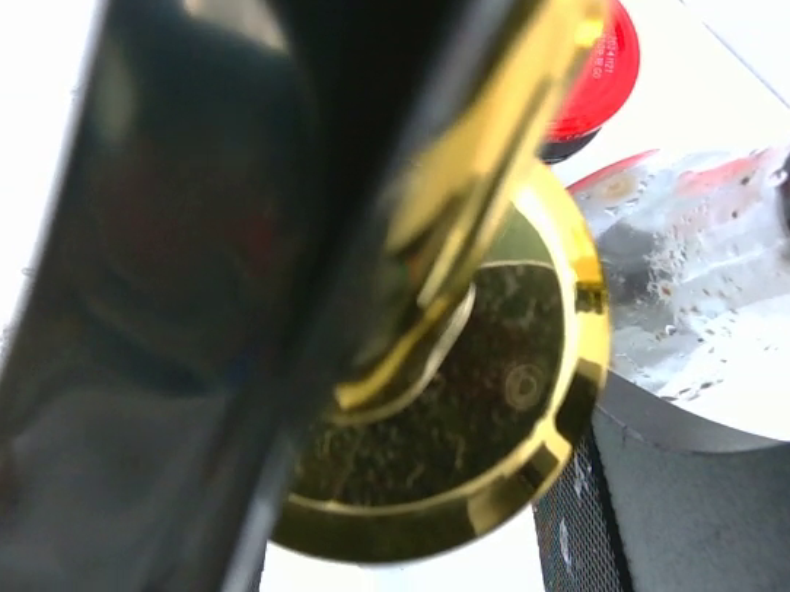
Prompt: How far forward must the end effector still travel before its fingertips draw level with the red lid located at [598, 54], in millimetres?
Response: Close to 92 mm.

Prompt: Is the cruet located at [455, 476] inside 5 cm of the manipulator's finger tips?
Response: no

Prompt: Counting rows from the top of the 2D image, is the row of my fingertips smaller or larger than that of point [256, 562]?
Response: The row number is smaller for the fingertips.

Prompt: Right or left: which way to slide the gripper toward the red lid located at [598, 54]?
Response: Right.

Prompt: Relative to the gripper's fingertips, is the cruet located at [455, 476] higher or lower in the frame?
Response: The cruet located at [455, 476] is lower in the frame.

